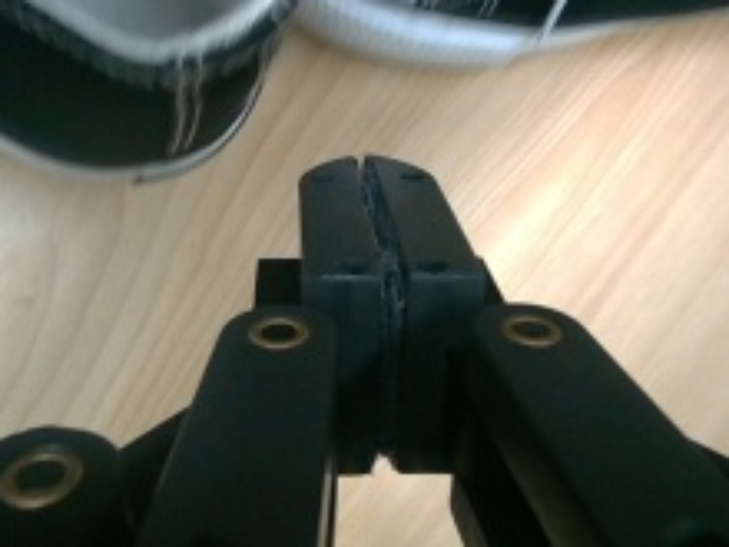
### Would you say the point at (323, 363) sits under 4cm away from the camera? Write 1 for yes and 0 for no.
0

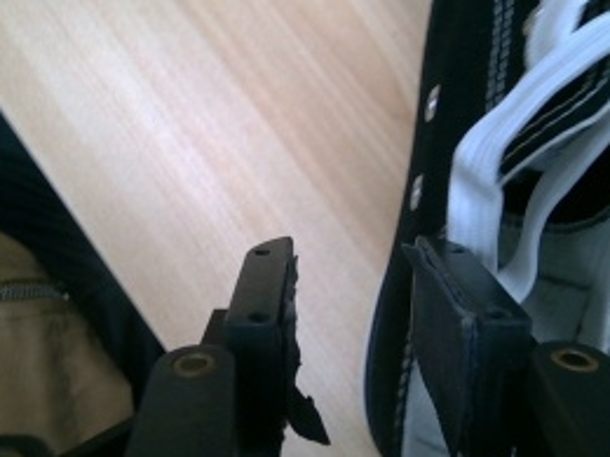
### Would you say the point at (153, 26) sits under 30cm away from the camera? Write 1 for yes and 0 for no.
1

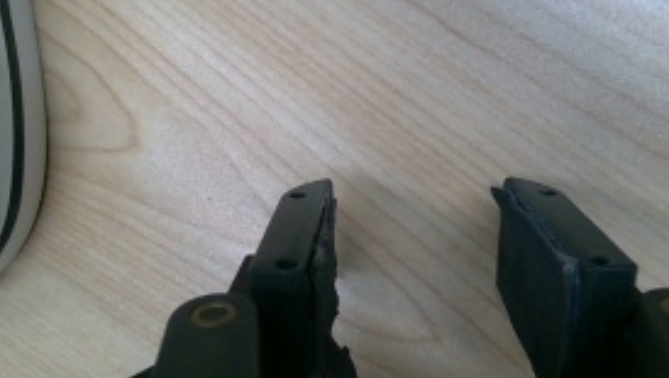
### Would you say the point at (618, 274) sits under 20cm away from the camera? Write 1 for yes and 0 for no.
1

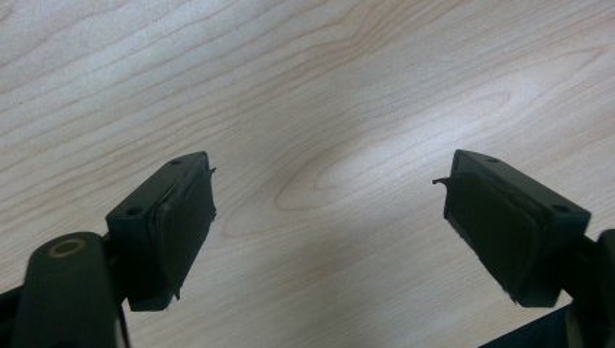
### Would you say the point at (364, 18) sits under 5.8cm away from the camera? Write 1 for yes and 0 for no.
0

